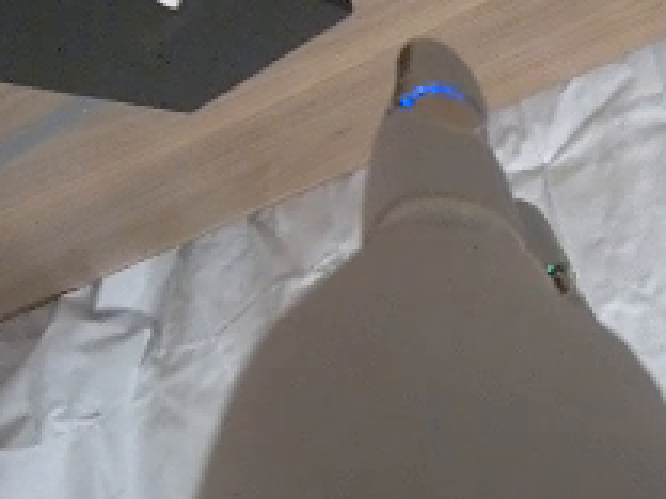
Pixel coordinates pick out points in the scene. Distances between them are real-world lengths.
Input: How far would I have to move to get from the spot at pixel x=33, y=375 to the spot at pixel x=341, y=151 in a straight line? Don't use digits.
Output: eighteen inches
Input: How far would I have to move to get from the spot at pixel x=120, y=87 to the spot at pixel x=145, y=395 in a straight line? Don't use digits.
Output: twenty-five inches
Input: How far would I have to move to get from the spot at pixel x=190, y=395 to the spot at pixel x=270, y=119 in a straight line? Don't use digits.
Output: fifteen inches
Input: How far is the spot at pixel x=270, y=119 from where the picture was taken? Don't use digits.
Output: twenty-two inches
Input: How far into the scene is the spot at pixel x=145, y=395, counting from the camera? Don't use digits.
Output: thirty-four inches
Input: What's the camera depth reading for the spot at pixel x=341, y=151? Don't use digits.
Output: twenty-five inches
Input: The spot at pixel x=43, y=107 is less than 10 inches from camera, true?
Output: no
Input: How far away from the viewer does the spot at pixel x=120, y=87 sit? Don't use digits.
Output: eleven inches
